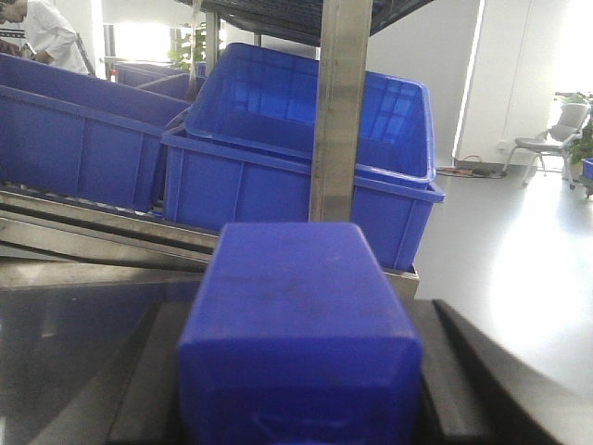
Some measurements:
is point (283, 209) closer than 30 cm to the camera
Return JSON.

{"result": false}

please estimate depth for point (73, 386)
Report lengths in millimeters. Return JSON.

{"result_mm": 473}

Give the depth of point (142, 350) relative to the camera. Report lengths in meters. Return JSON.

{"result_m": 0.088}

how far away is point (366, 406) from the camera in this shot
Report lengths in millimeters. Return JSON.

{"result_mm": 75}

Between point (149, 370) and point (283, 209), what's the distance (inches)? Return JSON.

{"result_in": 27.5}

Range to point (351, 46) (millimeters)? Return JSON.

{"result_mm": 619}

